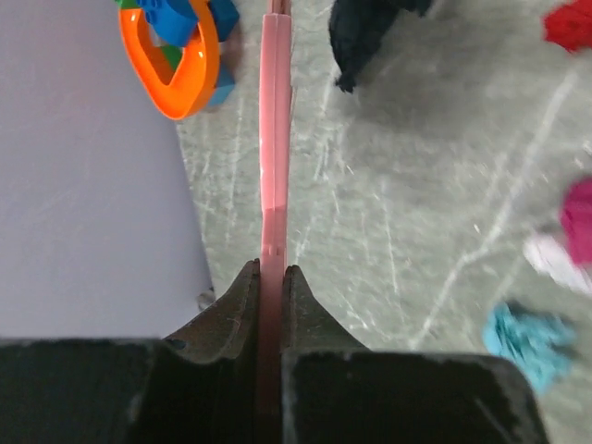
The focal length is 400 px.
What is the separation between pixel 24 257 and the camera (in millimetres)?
419

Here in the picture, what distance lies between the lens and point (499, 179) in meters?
0.228

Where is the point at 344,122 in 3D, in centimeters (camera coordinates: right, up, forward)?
(3.5, 7.2, 29.0)

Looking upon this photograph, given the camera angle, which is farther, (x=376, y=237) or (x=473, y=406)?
(x=376, y=237)

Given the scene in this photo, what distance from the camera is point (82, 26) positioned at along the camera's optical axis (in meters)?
0.402

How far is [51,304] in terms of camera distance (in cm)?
45.2

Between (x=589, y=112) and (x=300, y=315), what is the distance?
18.1 centimetres

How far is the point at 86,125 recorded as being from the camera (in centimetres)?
43.0

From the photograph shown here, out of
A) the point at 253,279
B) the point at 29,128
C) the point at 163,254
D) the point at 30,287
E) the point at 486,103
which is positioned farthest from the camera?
the point at 163,254

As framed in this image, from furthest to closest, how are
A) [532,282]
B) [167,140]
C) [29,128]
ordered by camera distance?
[167,140] > [29,128] > [532,282]

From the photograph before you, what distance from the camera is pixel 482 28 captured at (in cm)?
20.4

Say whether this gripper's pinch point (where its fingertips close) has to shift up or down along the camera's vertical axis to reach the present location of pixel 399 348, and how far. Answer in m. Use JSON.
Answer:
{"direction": "down", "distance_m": 0.090}

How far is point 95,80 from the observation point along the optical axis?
424mm

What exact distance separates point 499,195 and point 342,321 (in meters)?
0.201

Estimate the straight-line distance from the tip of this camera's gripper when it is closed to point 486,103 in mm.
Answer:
153

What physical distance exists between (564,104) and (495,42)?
0.152 ft

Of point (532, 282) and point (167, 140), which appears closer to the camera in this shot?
point (532, 282)

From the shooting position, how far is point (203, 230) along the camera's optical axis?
51.7 centimetres

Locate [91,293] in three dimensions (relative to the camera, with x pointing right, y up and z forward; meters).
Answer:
(-0.251, -0.088, 0.484)

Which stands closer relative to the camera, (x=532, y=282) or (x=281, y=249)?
(x=281, y=249)

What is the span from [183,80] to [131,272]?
27.9 centimetres

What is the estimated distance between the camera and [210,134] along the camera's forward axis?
0.417m

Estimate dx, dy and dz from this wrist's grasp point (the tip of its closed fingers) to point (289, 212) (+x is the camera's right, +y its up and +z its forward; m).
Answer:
(0.001, 0.027, 0.224)

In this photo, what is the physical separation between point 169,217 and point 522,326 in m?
0.432

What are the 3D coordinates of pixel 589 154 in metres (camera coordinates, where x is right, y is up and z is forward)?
(0.142, 0.033, 0.192)

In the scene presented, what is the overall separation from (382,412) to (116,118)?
0.486 m

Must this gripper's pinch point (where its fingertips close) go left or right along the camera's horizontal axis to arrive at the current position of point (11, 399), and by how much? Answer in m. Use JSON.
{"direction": "left", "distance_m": 0.017}
